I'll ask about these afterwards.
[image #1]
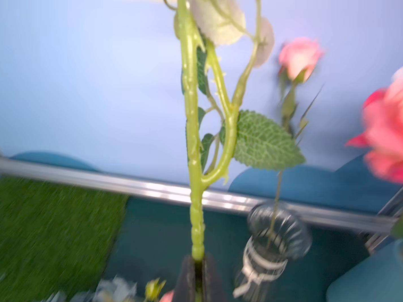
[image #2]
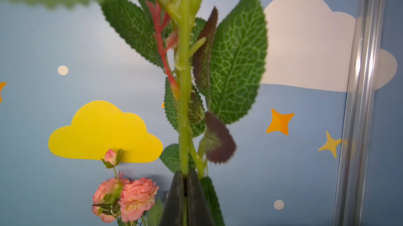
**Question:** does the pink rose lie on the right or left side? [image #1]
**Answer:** right

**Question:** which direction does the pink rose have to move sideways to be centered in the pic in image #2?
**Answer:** right

